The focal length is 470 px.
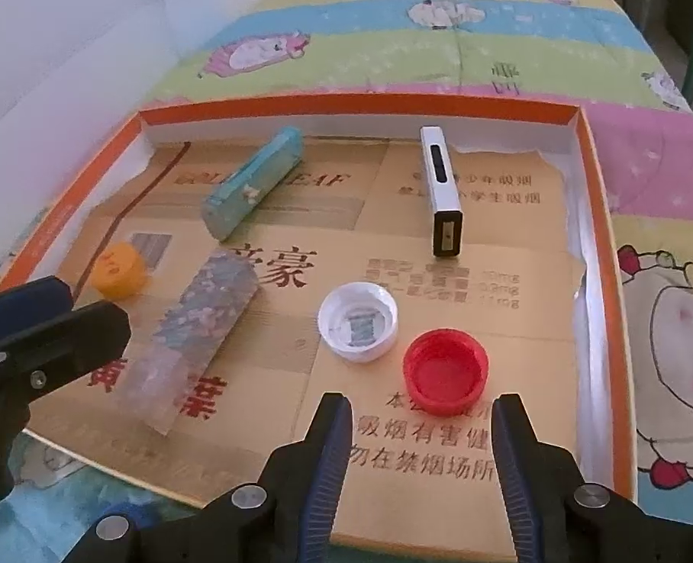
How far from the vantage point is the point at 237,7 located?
574 mm

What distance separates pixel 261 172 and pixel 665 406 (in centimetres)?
21.9

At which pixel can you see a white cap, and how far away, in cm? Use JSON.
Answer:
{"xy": [358, 323], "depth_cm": 18.4}

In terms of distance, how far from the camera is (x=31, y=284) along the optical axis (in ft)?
0.493

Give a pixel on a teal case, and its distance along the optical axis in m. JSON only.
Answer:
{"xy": [255, 182], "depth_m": 0.240}

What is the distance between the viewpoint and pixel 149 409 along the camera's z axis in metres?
0.166

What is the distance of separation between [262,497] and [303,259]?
0.479 feet

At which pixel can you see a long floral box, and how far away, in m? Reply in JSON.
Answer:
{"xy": [198, 335], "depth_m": 0.181}

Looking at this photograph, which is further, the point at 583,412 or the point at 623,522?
the point at 583,412

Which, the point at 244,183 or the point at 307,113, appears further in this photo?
the point at 307,113

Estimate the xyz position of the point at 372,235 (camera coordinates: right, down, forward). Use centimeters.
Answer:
(1.2, -2.2, 22.0)

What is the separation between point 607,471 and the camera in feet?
0.401

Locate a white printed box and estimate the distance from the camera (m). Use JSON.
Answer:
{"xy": [443, 194], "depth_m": 0.196}

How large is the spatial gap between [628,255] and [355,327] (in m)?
0.133

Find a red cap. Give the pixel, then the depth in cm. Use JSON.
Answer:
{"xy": [446, 369], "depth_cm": 16.8}

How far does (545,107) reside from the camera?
231 millimetres

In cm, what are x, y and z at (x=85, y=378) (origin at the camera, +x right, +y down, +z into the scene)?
(-12.8, 4.5, 20.0)

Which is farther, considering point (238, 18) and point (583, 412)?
point (238, 18)

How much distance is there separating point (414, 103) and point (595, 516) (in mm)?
238

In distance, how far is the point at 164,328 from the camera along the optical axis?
0.600ft

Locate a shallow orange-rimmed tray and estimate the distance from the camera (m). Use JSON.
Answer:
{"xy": [610, 297], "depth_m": 0.152}

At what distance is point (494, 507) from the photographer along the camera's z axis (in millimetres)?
137

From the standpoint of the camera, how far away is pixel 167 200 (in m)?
0.270
